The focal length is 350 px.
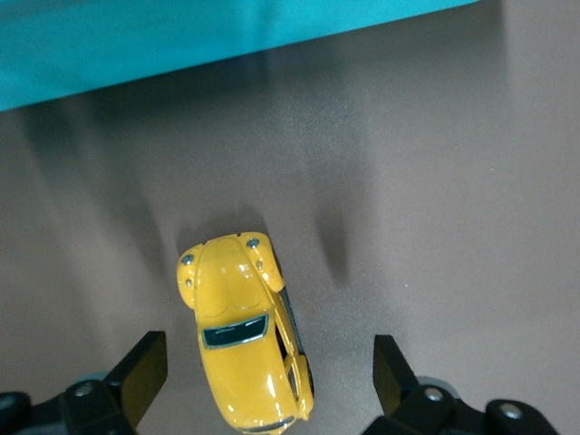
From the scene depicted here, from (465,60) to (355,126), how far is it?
5.8 centimetres

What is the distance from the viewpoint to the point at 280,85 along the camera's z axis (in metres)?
0.162

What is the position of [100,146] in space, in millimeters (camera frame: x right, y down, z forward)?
(-92, -36, 166)

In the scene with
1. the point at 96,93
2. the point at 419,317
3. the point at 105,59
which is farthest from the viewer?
the point at 419,317

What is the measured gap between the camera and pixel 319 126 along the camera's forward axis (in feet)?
0.543

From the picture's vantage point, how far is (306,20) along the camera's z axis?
0.419 feet

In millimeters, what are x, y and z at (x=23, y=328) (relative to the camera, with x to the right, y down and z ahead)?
(-142, 56, 183)

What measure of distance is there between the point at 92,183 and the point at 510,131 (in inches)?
7.99

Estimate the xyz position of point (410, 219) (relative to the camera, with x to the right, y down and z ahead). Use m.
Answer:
(0.059, -0.001, 0.175)

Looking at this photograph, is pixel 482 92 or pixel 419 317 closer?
pixel 482 92

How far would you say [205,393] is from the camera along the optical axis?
0.634 feet

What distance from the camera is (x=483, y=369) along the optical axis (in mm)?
191

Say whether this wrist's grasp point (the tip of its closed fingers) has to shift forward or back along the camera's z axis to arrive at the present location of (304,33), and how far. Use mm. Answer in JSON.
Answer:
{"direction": "back", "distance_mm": 19}

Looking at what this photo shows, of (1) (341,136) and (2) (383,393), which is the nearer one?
(2) (383,393)

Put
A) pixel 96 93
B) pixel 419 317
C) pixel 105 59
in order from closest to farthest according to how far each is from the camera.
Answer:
pixel 105 59
pixel 96 93
pixel 419 317

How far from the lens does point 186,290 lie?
6.34 inches

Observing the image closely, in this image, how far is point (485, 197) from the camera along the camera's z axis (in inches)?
6.81

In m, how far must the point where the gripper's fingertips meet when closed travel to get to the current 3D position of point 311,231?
0.061

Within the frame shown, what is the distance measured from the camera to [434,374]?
0.192m

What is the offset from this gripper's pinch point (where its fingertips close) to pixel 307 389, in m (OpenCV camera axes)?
(0.018, 0.020, 0.008)

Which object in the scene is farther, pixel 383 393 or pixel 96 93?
pixel 96 93

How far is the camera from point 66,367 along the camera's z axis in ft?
0.617

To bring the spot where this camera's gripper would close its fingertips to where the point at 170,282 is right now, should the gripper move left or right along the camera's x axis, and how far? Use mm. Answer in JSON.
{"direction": "left", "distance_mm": 52}

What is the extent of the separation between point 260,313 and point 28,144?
0.136 meters

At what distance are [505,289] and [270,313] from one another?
12.4 centimetres

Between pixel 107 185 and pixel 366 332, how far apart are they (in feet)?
0.496
